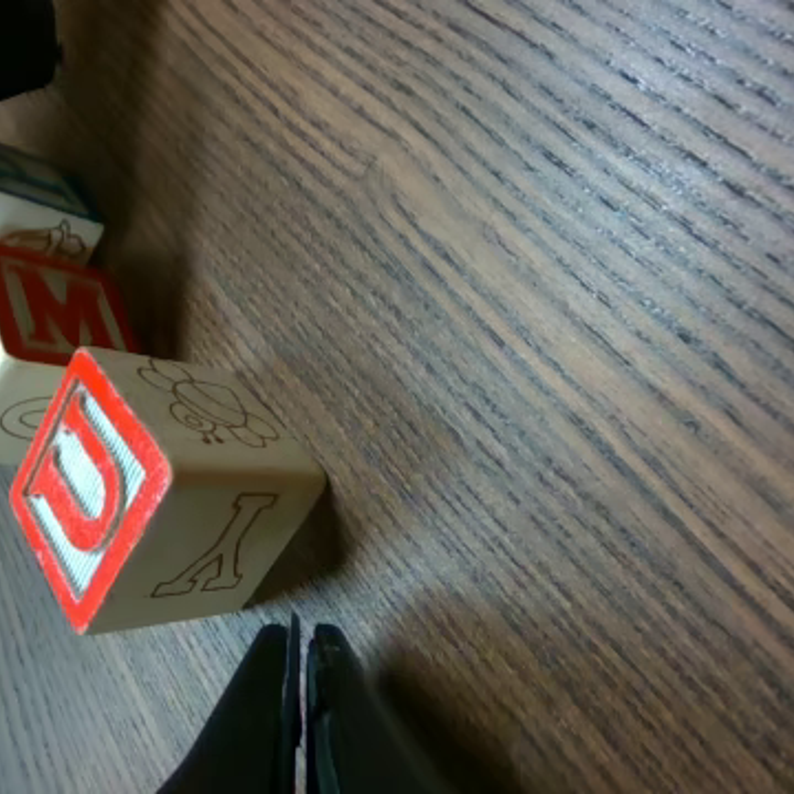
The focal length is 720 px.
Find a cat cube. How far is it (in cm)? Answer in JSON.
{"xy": [168, 484], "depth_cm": 8.7}
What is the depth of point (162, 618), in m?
0.104
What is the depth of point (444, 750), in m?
0.092
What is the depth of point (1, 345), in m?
0.119
